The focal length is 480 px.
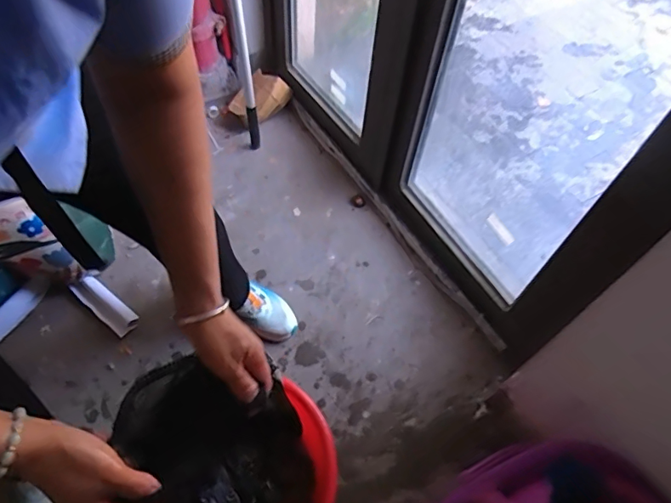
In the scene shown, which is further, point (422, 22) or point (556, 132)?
point (556, 132)

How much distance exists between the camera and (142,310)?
116.8 cm

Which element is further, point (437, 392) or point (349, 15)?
point (349, 15)

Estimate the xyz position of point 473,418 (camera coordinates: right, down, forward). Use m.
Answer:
(0.287, 0.356, 1.064)

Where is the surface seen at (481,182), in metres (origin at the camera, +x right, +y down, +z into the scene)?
(0.418, -0.201, 1.461)

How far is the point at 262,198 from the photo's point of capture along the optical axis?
1.38 metres

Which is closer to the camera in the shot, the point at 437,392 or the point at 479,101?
the point at 437,392

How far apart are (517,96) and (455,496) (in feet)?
4.53

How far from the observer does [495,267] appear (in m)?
1.27

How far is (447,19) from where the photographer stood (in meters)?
0.89

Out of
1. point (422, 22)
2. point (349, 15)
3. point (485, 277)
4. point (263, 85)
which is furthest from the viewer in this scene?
point (349, 15)

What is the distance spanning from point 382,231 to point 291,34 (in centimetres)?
67.9

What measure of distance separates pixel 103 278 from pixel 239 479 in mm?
661

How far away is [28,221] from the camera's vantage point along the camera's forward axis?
0.95 metres

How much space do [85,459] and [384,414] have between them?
30.64 inches

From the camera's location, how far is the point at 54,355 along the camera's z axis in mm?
1108

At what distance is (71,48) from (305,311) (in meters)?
0.96

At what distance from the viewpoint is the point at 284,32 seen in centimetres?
147.1

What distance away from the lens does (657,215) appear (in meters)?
0.80

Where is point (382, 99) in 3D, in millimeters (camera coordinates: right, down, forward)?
(105, -358, 1159)

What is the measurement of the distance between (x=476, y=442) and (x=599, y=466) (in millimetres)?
342

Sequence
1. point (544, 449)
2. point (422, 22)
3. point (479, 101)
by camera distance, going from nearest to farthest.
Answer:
1. point (544, 449)
2. point (422, 22)
3. point (479, 101)

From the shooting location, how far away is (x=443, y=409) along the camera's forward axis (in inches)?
42.16
